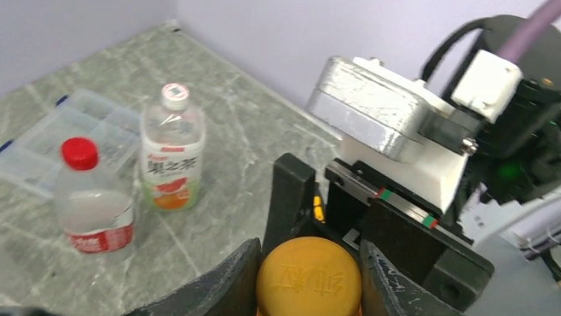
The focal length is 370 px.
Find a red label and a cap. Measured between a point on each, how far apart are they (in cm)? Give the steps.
Red label: at (106, 241), depth ≈ 47.4 cm
Cap: at (79, 149), depth ≈ 36.0 cm
Difference across the image ≈ 10.9 cm
Depth difference = 47.4 − 36.0 = 11.4 cm
Distance = √(difference across the image² + depth difference²) = √(10.9² + 11.4²) = 15.8 cm
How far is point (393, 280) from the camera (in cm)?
10.5
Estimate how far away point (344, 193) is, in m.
0.197
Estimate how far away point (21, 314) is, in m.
0.034
